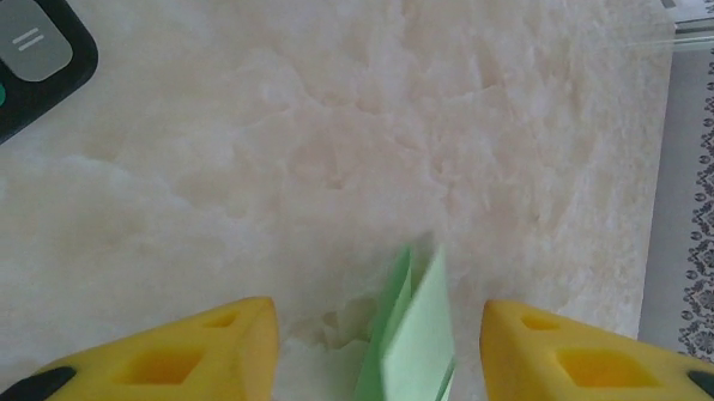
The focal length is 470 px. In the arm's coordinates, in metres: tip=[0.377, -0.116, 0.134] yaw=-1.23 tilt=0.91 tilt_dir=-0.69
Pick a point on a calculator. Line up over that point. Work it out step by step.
Calculator: pixel (34, 50)
Where the gripper would land: (140, 234)
Error right in the picture ≈ -0.036 m
Error up in the picture ≈ 0.061 m
Picture right, in the arm's axes = (cos(yaw), sin(yaw)) = (cos(-1.23), sin(-1.23)) = (0.334, -0.942)
Picture up, in the arm's axes = (-sin(yaw), cos(yaw)) = (0.942, 0.334)
Move = error right · picture right + error up · picture up = -0.036 · (0.334, -0.942) + 0.061 · (0.942, 0.334) = (0.045, 0.054) m
Target = tip + move = (0.377, -0.116) + (0.045, 0.054) = (0.422, -0.062) m
Distance to move = √(0.045² + 0.054²) = 0.070 m
Lined up before moving (within 0.02 m)? 0.070 ≥ 0.02, so no
